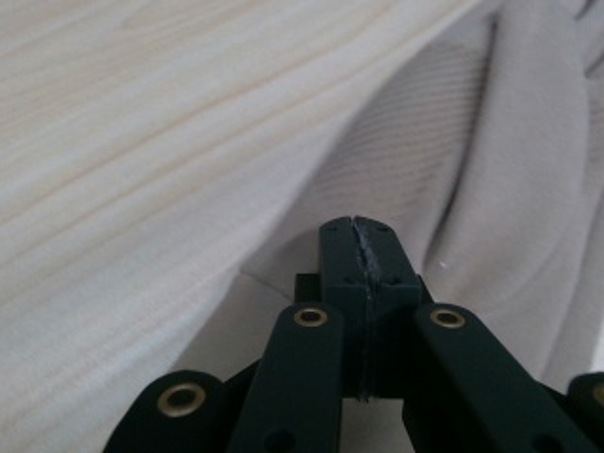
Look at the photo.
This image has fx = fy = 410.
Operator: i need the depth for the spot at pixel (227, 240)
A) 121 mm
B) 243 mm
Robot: A) 121 mm
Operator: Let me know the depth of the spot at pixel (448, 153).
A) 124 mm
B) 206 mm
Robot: A) 124 mm
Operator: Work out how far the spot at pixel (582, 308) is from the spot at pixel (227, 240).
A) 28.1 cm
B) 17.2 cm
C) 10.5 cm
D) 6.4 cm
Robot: C) 10.5 cm
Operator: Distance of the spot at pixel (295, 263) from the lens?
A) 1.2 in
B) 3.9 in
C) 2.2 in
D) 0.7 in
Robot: B) 3.9 in
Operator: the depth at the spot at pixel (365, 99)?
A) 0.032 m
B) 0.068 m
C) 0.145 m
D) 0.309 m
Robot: C) 0.145 m
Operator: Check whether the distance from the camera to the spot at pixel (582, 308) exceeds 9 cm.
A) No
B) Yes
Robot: B) Yes
